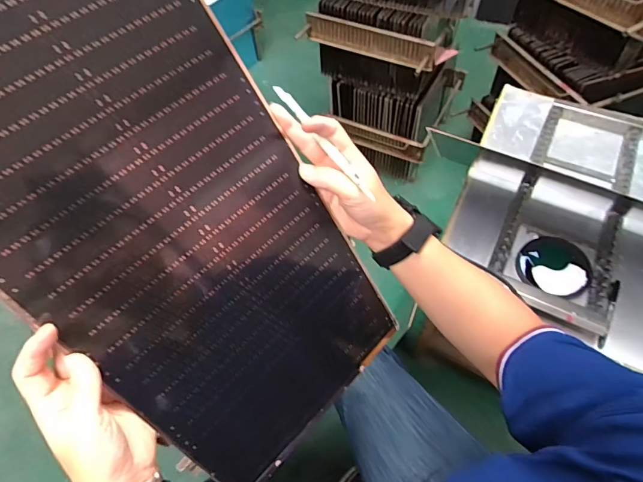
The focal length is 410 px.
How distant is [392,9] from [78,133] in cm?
111.3

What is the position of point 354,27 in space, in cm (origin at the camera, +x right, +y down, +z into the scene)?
(10.0, -64.0, 122.2)

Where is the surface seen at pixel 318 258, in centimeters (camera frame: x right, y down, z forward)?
(-0.3, 1.7, 41.4)

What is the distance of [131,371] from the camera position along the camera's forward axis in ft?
1.070

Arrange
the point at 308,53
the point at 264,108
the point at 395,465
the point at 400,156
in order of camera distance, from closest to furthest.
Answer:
the point at 264,108 < the point at 395,465 < the point at 400,156 < the point at 308,53

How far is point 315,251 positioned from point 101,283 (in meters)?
0.193

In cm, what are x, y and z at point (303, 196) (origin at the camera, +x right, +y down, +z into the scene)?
(-1.8, -4.3, 39.6)

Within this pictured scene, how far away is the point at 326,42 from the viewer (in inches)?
51.96

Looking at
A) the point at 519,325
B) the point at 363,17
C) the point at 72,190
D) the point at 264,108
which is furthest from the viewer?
the point at 363,17

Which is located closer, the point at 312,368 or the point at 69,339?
the point at 69,339

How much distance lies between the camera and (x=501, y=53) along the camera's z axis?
4.377 ft

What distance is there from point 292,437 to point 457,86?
61.88 inches

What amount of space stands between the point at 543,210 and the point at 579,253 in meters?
0.127

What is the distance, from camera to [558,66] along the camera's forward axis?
1152 mm

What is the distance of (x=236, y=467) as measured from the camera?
0.394 metres

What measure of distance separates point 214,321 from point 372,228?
177 millimetres

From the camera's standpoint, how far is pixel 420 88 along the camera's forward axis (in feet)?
4.202

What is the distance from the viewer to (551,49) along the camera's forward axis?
1175mm

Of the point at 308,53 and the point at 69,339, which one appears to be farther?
the point at 308,53

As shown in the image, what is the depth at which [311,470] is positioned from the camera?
3.415 ft

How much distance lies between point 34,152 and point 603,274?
850mm

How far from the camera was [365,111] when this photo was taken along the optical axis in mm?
1457

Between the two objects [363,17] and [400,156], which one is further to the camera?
[400,156]
